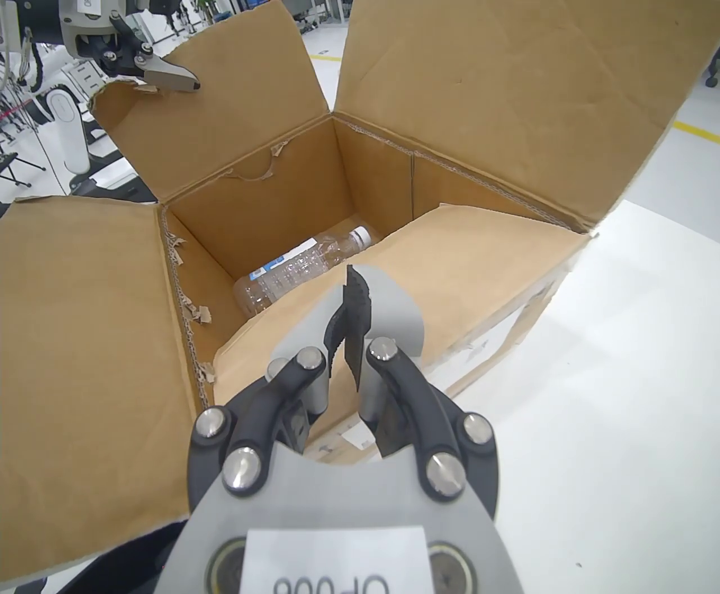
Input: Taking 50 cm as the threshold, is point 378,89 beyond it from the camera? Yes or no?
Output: No.
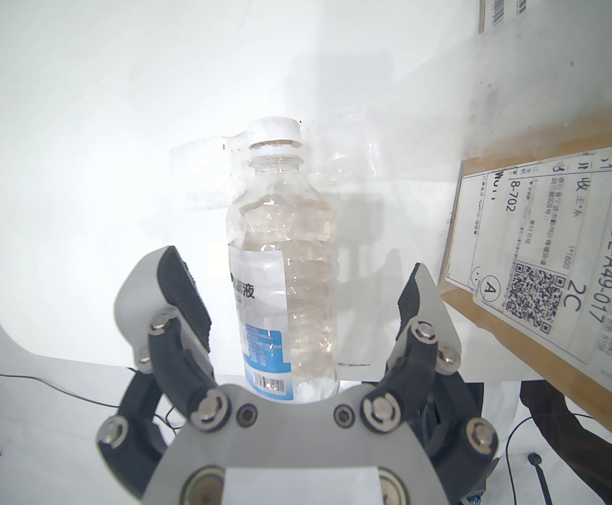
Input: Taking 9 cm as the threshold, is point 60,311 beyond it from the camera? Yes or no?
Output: Yes.
